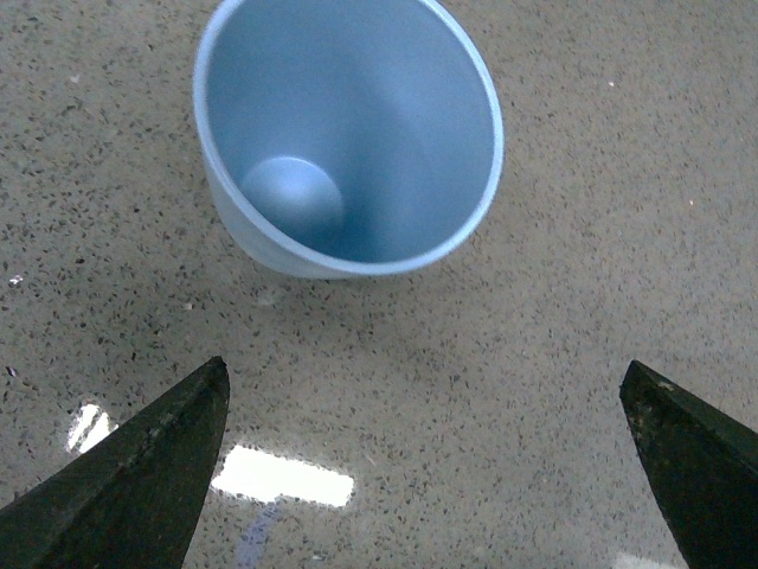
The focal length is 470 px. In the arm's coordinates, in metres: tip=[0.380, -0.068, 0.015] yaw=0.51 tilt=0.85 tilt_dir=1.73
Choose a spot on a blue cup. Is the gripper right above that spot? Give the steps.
Blue cup: pixel (348, 117)
Where the gripper would land: (300, 395)
Offset right in the picture ≈ -0.002 m
Offset up in the picture ≈ 0.099 m
Picture right, in the arm's axes = (cos(yaw), sin(yaw)) = (cos(0.51), sin(0.51)) = (0.873, 0.488)
Picture up, in the arm's axes = (-sin(yaw), cos(yaw)) = (-0.488, 0.873)
Move = offset right × picture right + offset up × picture up = -0.002 × (0.873, 0.488) + 0.099 × (-0.488, 0.873) = (-0.050, 0.085) m
Goal = tip + move = (0.380, -0.068) + (-0.050, 0.085) = (0.330, 0.017) m
Distance to move = √((-0.050)² + 0.085²) = 0.099 m
Lined up (within 0.02 m)? 0.099 ≥ 0.02, so no
